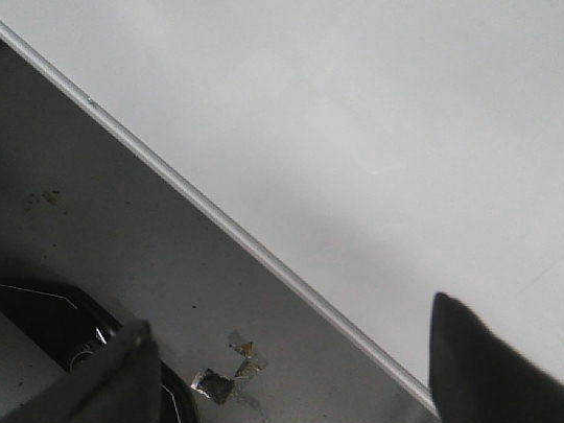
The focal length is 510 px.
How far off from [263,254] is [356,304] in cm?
8.8

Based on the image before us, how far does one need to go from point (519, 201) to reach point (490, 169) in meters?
0.025

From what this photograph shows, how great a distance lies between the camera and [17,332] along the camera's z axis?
2.744 ft

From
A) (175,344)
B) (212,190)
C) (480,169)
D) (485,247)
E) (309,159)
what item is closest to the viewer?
(480,169)

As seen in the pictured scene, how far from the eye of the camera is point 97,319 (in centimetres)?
98.2

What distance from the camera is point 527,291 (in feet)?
1.068

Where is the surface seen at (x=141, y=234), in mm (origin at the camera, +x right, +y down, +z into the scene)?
(-299, 49, 1101)

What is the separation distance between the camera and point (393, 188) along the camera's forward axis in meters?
0.341

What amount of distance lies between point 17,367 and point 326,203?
609 millimetres

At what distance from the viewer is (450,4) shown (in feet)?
0.879

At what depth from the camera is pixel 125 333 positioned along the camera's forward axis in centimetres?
10.2

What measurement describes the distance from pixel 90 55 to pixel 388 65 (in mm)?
259

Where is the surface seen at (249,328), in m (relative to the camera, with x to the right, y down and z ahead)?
(-0.068, 0.243, 1.069)

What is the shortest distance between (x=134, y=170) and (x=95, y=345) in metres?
0.391

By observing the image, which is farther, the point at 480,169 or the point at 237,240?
the point at 237,240

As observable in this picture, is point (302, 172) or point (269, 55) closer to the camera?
point (269, 55)

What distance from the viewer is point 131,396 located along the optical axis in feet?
0.312

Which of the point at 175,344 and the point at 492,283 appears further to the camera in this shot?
the point at 175,344

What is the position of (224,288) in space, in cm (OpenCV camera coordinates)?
(-12.2, 16.3, 108.6)

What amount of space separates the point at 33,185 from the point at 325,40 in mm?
975

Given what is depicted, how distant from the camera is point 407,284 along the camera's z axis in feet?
1.228

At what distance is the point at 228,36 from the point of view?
1.148 feet

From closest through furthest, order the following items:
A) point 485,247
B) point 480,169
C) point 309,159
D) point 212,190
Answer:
1. point 480,169
2. point 485,247
3. point 309,159
4. point 212,190
